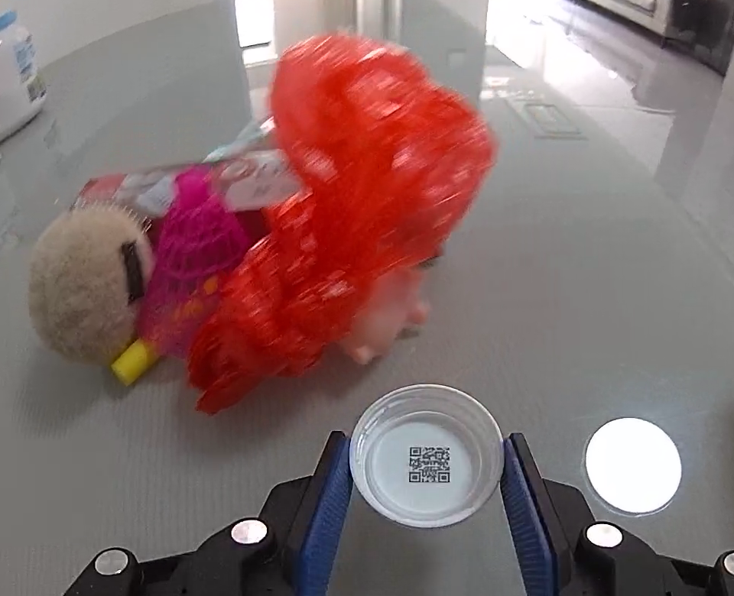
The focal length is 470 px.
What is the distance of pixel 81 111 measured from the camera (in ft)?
1.50

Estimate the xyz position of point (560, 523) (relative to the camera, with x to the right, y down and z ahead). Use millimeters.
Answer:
(34, 41, 73)

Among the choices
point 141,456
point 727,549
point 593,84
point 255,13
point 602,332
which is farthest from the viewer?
point 593,84

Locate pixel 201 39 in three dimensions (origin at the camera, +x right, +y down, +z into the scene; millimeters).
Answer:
(-265, -397, 613)

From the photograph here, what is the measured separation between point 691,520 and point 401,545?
0.11 m

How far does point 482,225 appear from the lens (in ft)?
0.81

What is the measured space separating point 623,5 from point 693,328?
506.0cm

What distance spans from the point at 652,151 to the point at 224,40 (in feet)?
6.47

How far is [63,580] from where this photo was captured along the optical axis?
127 millimetres

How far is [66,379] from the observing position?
0.19 meters

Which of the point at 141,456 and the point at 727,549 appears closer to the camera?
the point at 727,549

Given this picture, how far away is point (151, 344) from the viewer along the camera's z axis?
0.18 m

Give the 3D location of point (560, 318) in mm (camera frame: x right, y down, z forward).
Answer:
(86, 9, 198)

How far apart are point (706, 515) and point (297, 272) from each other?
0.567ft

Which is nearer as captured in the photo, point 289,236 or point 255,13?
point 289,236

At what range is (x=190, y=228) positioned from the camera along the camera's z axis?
0.551ft

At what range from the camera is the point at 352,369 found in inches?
7.35

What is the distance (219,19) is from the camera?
708 millimetres

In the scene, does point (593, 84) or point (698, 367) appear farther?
point (593, 84)

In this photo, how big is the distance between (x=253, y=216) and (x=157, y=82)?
41.0 cm

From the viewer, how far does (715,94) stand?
8.195 ft

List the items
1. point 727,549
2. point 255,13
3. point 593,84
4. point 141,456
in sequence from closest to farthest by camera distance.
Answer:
point 727,549, point 141,456, point 255,13, point 593,84

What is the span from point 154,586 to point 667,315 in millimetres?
230
